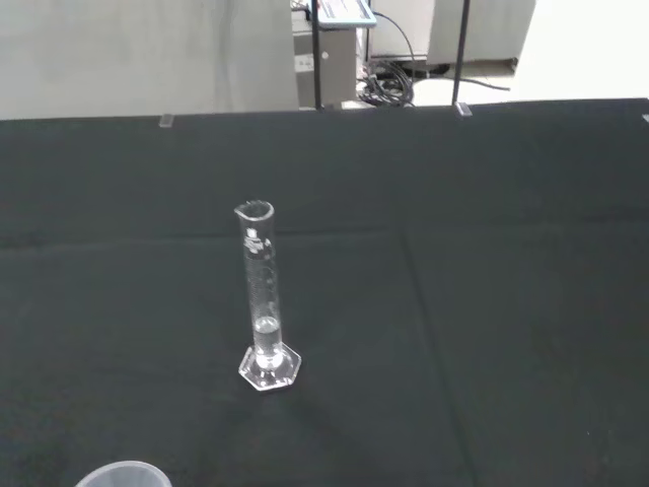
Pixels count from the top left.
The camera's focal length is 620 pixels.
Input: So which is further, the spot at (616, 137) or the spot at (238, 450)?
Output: The spot at (616, 137).
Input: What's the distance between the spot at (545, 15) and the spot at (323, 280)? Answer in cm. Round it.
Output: 140 cm.
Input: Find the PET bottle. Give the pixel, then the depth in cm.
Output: I can't find the PET bottle in this picture.
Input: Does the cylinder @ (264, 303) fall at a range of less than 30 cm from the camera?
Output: Nope.
